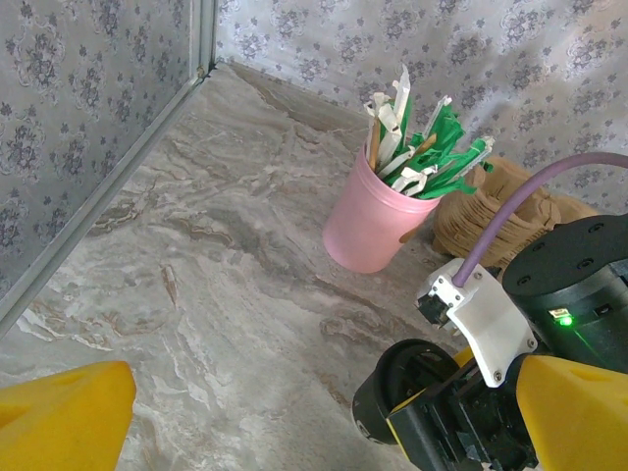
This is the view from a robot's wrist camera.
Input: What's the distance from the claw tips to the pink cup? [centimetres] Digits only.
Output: 35.3
